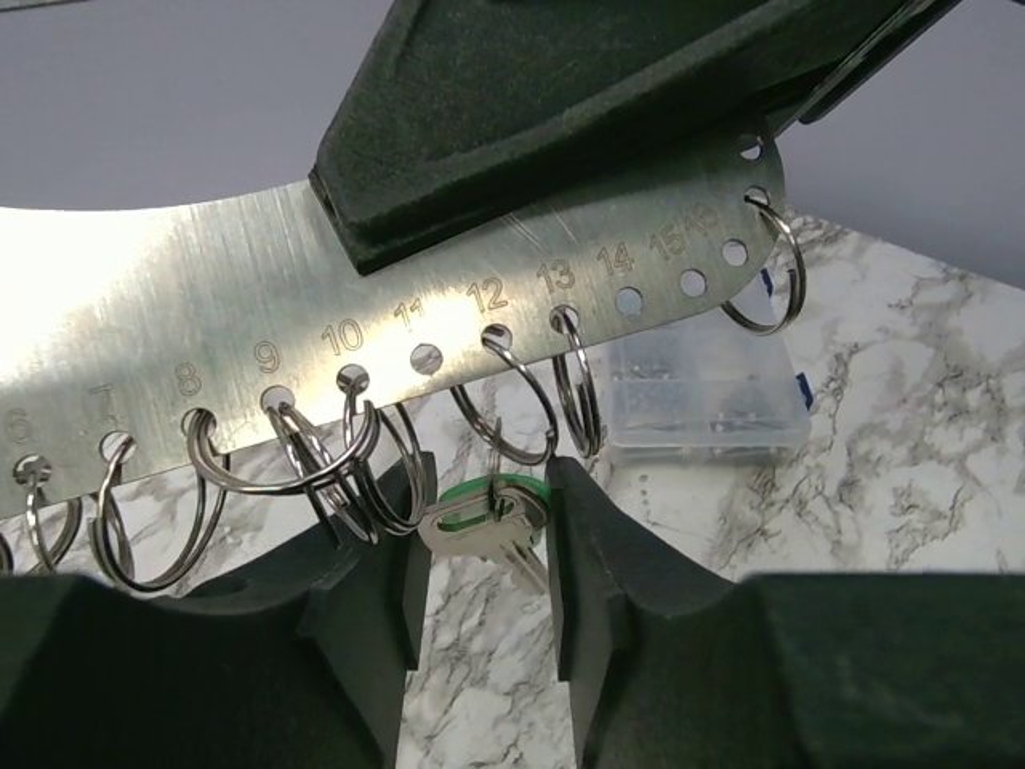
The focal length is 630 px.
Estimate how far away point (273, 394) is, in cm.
8.5
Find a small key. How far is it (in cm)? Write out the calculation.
Position in the image: (460, 524)
Endpoints: (422, 535), (534, 535)
Apparent span = 534 - 422 = 112 px
Actual span ≈ 2.2 cm
Distance = focal length × actual span / apparent span = 630 × 2.2 / 112 = 12.4 cm
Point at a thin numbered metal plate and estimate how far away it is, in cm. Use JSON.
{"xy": [144, 316], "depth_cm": 8.1}
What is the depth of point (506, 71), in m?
0.081
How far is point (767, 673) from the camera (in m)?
0.032
